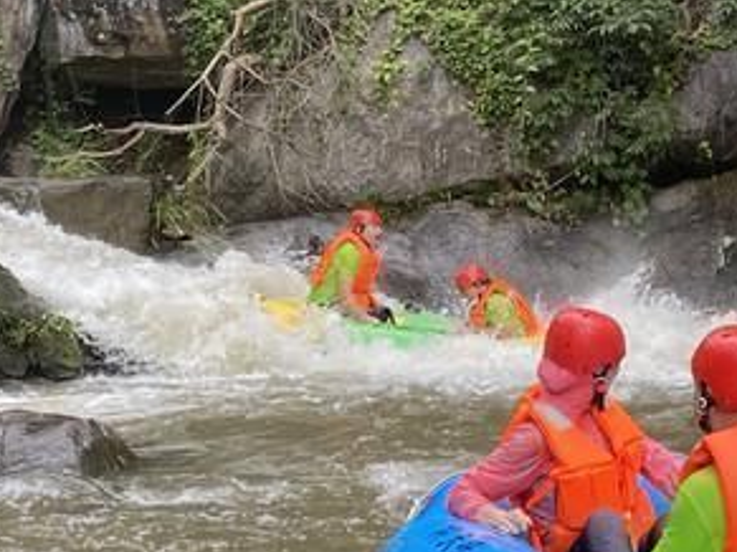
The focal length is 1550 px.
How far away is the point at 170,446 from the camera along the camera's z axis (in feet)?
23.8

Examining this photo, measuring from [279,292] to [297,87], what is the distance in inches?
84.2

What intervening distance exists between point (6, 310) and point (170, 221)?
2.66 metres

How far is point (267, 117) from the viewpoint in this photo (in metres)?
12.2

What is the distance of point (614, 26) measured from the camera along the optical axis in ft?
36.8

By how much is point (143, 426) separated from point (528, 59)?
16.3ft

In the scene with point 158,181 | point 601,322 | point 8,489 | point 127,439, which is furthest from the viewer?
point 158,181

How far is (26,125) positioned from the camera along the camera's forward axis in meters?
12.8

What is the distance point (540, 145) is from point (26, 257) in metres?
3.94

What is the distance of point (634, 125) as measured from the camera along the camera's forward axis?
11.4 metres

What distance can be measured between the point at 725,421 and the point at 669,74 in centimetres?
810

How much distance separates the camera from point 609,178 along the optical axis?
456 inches

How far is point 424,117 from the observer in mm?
11887

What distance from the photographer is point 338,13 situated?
1239 cm

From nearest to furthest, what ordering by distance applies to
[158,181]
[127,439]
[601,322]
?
[601,322] < [127,439] < [158,181]

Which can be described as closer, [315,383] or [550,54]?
[315,383]

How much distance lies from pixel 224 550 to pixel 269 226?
6.74 metres

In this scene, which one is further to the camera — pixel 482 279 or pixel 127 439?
pixel 482 279

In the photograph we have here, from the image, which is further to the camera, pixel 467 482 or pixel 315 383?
pixel 315 383

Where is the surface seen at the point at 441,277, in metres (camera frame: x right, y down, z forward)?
(0.54, 0.01, 11.50)

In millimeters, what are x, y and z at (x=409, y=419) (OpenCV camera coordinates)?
(200, 709, 7703)

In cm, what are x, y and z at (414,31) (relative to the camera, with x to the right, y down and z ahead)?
(35, -190, 1205)

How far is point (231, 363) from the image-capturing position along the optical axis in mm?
9446
